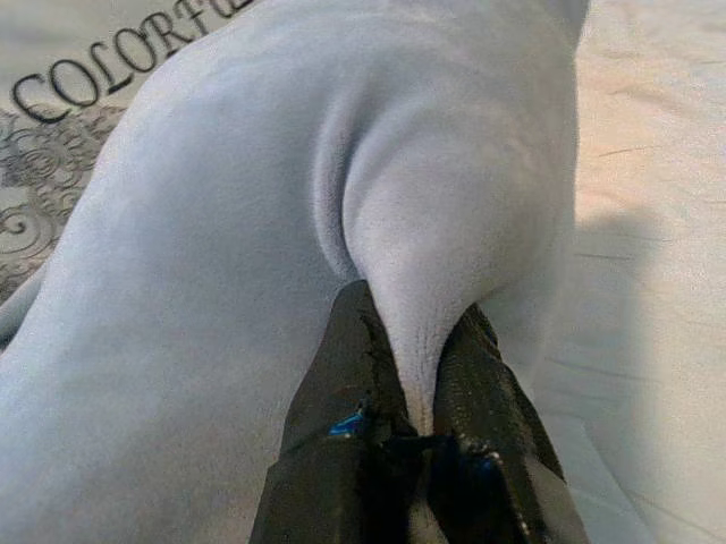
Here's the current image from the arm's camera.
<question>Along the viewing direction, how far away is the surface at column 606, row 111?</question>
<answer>48.0 centimetres</answer>
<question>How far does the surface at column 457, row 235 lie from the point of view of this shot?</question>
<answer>7.7 centimetres</answer>
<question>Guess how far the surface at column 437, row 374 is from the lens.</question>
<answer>6.7 centimetres</answer>
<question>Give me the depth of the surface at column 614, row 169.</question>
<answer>40.3 centimetres</answer>
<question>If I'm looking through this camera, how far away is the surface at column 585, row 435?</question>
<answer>24.6 centimetres</answer>
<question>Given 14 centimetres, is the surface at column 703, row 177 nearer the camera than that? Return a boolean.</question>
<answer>False</answer>
